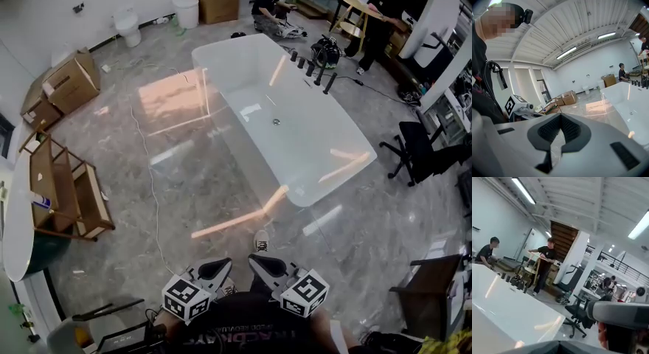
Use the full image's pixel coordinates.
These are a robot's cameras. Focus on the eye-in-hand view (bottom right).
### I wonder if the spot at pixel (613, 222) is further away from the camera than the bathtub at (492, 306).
yes

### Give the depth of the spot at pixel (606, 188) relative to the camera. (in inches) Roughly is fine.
72

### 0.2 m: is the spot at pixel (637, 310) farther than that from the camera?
no

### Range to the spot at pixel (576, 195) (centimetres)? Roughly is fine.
248

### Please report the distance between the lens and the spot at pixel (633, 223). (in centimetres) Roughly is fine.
232

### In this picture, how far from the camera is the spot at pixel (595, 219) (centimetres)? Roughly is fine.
273

